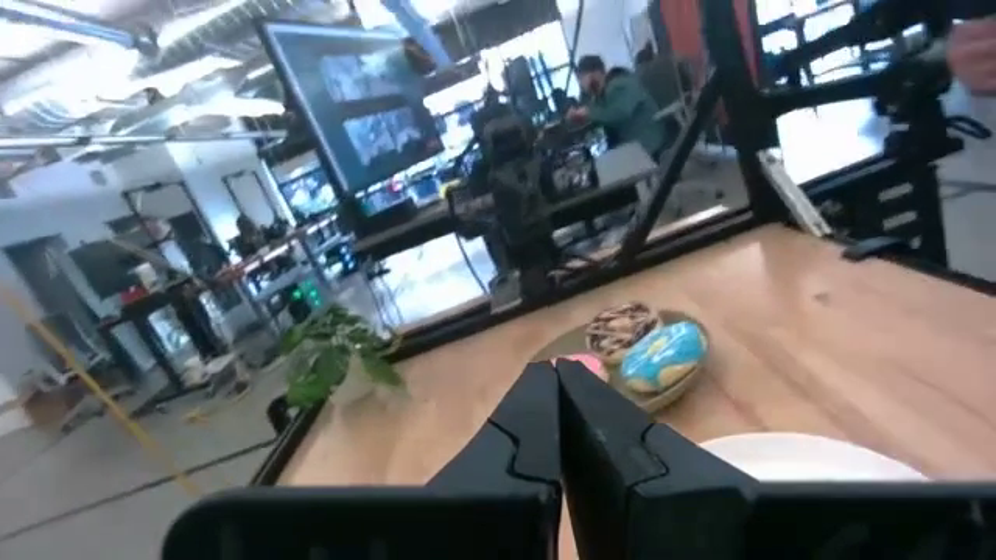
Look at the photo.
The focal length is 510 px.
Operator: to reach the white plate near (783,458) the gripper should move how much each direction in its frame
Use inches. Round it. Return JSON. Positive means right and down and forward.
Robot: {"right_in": 7, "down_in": 7, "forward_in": 7}
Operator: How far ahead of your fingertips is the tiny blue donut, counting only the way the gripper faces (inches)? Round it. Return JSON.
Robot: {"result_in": 12}
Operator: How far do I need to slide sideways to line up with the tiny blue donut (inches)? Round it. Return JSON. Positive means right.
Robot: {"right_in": 5}
